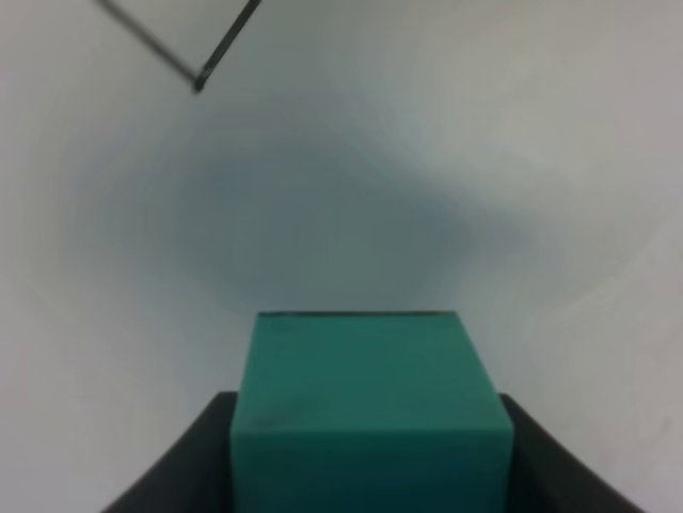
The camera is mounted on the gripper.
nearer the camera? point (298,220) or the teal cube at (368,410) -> Pretty sure it's the teal cube at (368,410).
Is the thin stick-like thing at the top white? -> No, the thin stick-like thing at the top is black.
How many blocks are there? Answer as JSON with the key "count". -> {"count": 1}
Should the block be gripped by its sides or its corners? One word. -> Sides
